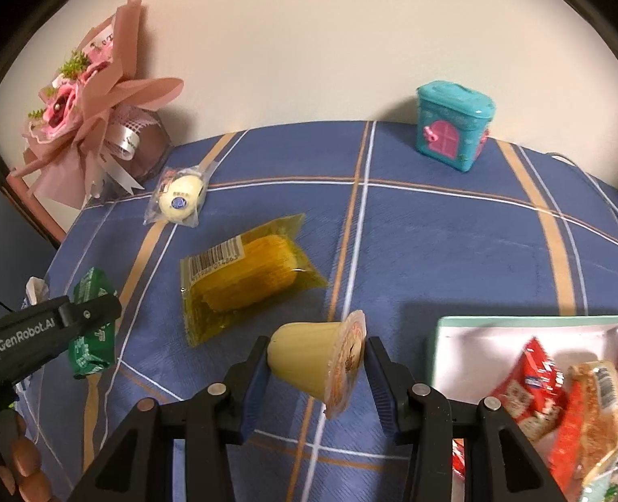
[request] Let me check the distance from the point at (393,126) to the point at (192,425). Use inches. Number only.
[reply] 15
[request] Let me know the depth of the point at (394,267). Use inches. Number only.
[reply] 7
[request] Say the depth of the point at (393,126). Use inches. Number only.
[reply] 12
[request] At what distance from the camera does the point at (285,233) appear in inches? Number only.
[reply] 7
[request] Tell me the distance from the camera to the point at (284,279). Use inches. Number only.
[reply] 7
[request] Has the point at (271,481) got more than 2 in of space between it and the camera? Answer yes or no.
[reply] yes
